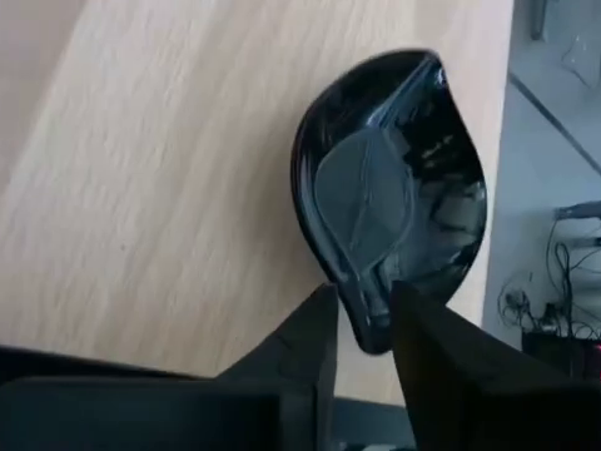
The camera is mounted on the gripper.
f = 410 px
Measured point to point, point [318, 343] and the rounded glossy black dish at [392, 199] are 74 mm apart.
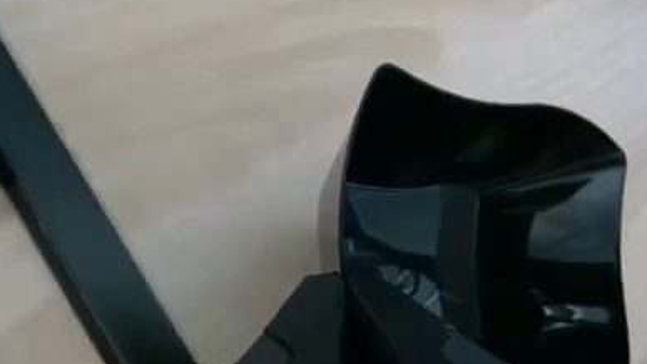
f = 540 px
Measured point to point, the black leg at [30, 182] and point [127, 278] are 32 mm apart.
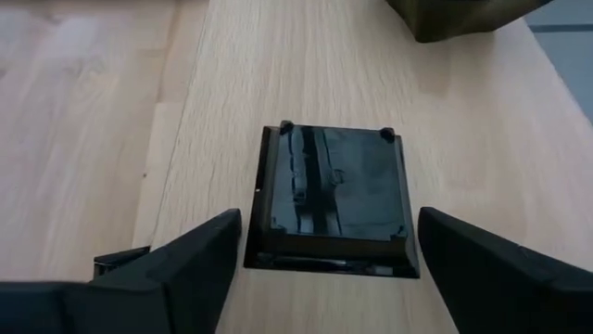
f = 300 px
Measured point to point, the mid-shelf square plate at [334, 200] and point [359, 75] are 74 mm apart.
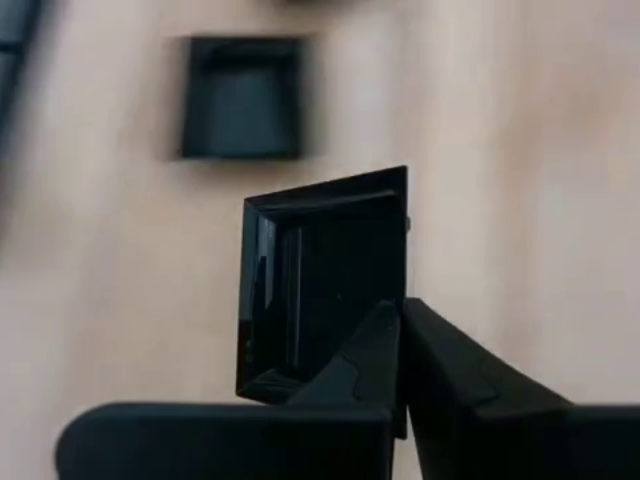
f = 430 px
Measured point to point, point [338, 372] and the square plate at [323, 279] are 66 mm apart.
